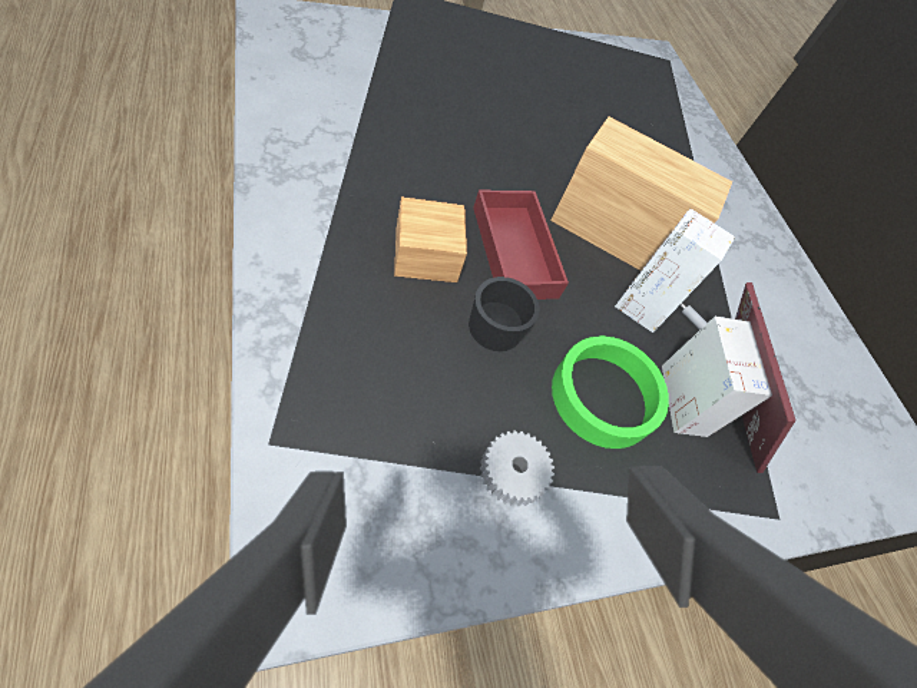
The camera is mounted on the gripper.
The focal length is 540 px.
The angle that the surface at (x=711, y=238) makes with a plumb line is 90°.
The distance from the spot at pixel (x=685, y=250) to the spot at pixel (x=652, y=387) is 0.115 meters.
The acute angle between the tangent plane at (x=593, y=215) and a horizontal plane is 90°.
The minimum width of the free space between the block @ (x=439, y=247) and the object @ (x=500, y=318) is 0.028 meters.
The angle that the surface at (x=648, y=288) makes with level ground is 90°.
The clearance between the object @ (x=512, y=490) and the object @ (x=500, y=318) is 0.077 meters.
